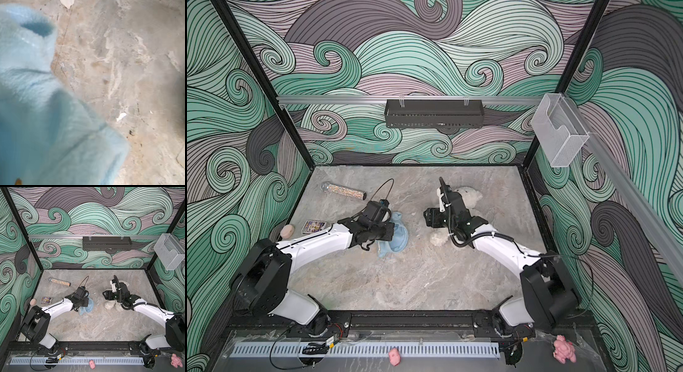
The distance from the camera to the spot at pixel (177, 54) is 0.237 m.
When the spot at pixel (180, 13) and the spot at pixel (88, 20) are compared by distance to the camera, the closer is the spot at pixel (88, 20).
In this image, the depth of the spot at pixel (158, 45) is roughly 0.227 m.
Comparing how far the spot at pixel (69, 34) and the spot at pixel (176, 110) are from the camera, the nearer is the spot at pixel (69, 34).
